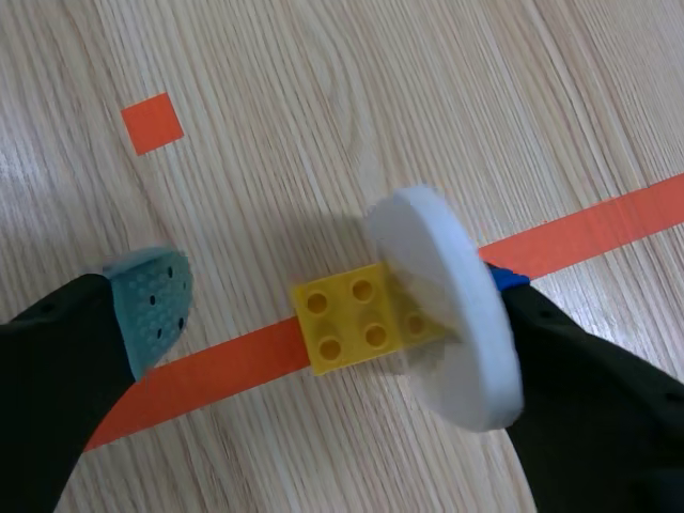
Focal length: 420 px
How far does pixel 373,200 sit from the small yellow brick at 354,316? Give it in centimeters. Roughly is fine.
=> ~5cm
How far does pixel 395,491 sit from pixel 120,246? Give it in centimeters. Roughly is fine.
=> ~14cm
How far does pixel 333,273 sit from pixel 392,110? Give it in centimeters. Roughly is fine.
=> ~7cm
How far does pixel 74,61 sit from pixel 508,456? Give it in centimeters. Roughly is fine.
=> ~24cm
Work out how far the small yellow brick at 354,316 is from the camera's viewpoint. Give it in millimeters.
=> ~144mm
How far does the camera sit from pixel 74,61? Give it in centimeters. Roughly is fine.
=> ~17cm
